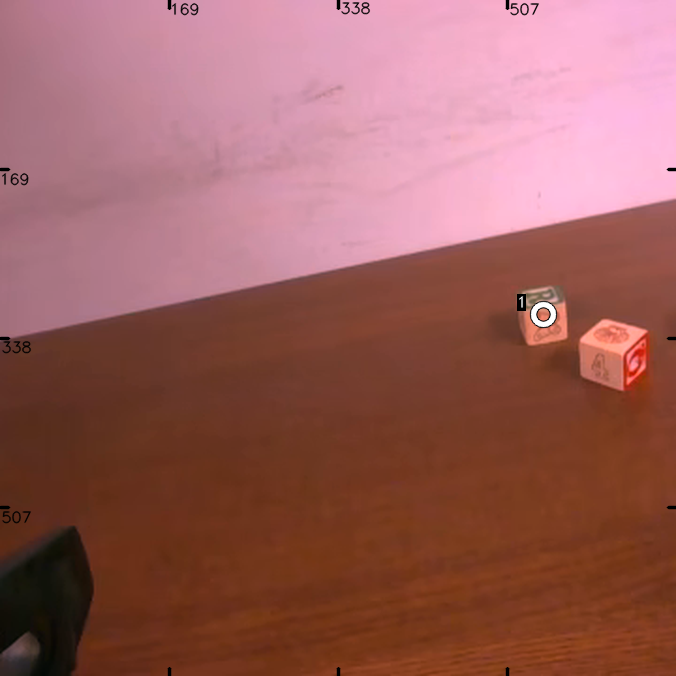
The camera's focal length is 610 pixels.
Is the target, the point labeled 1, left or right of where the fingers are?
right
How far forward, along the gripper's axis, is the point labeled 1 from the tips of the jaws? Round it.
13 inches
